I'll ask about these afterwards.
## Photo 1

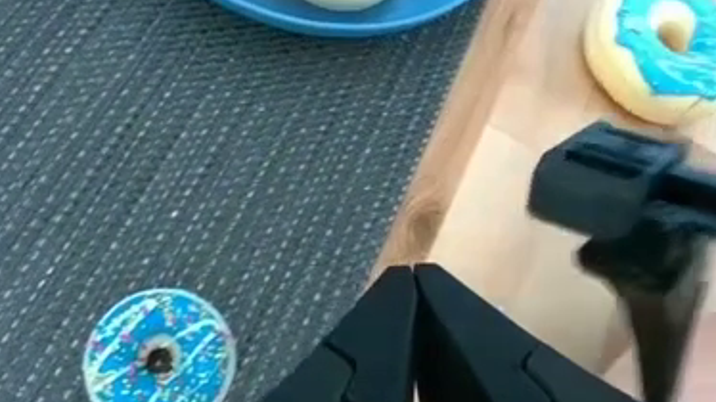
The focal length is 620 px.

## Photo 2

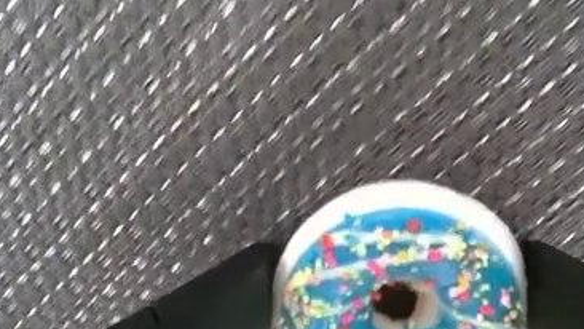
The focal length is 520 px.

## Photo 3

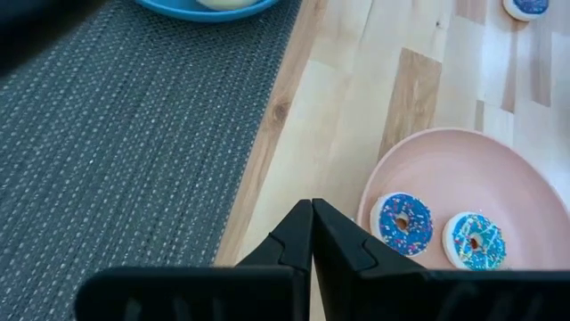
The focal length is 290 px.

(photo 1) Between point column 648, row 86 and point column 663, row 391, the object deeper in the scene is point column 648, row 86.
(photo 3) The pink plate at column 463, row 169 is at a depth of 257 millimetres.
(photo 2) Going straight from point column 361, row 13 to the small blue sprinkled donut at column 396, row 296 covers 52 millimetres.
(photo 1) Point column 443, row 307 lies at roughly 86 millimetres from the camera.
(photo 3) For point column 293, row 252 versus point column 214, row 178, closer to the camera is point column 293, row 252.
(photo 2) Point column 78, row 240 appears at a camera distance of 118 millimetres.
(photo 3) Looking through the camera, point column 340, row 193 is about 238 millimetres away.
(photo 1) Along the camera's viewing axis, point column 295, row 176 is 260 millimetres out.
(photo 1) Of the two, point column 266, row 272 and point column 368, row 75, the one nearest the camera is point column 266, row 272.
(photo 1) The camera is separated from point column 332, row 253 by 253 millimetres.
